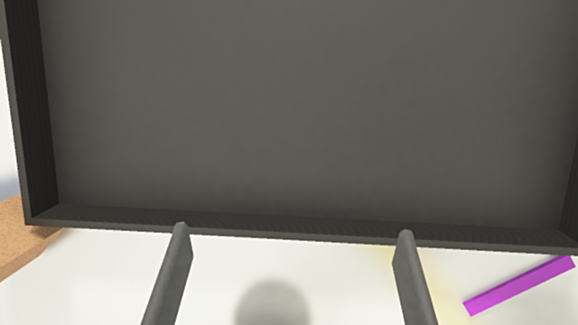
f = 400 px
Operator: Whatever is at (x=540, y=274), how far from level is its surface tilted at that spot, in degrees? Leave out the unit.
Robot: 1
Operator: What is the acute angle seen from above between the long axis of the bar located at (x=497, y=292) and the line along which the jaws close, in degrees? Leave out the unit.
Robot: 34
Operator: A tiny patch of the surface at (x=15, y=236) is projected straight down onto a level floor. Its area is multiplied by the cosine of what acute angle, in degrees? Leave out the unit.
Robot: 90
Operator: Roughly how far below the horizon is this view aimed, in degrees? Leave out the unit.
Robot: 76
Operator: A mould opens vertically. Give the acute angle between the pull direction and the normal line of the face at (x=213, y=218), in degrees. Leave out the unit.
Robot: 90
